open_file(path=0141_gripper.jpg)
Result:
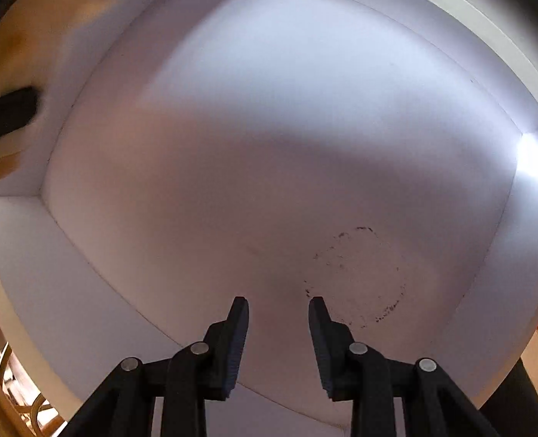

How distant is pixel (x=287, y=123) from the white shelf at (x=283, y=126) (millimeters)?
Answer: 4 millimetres.
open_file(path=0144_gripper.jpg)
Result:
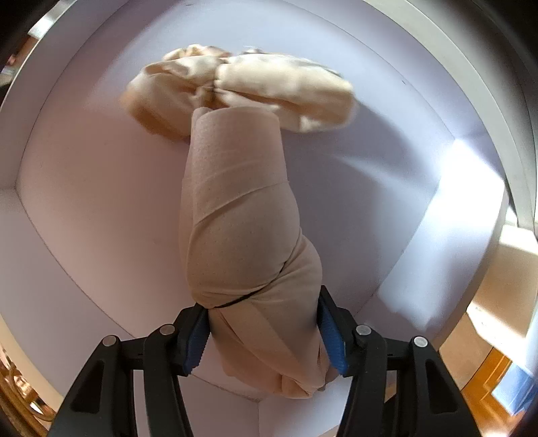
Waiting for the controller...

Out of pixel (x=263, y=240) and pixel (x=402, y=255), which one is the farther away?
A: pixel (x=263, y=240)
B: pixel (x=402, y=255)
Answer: B: pixel (x=402, y=255)
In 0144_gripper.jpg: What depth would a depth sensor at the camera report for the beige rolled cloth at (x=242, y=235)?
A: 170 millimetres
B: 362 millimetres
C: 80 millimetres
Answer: C: 80 millimetres
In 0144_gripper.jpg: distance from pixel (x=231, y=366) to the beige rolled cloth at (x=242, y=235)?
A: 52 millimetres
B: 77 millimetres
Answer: B: 77 millimetres
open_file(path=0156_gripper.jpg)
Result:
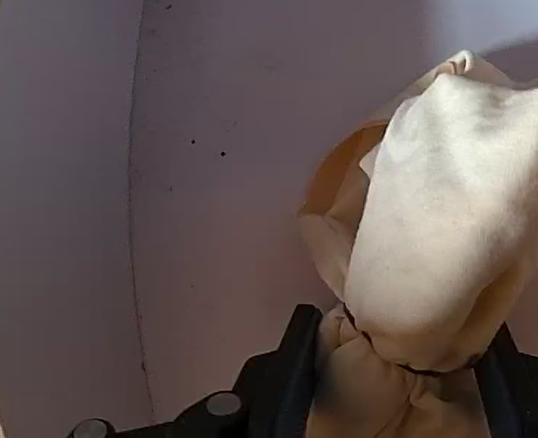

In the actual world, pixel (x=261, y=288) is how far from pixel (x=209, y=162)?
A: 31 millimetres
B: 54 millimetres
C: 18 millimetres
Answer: B: 54 millimetres
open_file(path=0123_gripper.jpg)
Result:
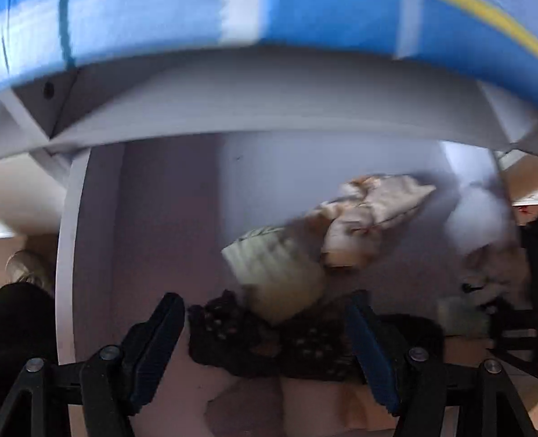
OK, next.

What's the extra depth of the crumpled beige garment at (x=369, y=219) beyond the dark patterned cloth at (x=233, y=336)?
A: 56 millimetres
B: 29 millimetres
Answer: A: 56 millimetres
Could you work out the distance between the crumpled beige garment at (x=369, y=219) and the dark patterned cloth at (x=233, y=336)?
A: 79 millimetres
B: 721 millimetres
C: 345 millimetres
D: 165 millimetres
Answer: D: 165 millimetres
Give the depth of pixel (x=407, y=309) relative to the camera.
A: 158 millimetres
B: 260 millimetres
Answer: B: 260 millimetres
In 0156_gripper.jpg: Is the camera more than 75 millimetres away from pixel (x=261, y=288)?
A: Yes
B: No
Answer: A: Yes
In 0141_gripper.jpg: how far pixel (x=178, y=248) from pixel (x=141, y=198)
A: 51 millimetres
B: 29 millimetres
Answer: A: 51 millimetres
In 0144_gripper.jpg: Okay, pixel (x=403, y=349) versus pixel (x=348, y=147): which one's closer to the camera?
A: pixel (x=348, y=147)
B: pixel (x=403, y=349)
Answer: B: pixel (x=403, y=349)
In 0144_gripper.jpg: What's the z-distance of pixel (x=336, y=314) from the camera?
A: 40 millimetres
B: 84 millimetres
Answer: B: 84 millimetres
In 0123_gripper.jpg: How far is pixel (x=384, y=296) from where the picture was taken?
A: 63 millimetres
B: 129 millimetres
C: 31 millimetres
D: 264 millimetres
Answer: D: 264 millimetres
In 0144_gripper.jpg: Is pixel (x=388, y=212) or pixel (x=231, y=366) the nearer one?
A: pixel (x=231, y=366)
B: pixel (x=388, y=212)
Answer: A: pixel (x=231, y=366)
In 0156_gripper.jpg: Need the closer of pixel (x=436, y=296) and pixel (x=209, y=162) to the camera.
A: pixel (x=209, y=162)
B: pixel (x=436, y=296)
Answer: B: pixel (x=436, y=296)
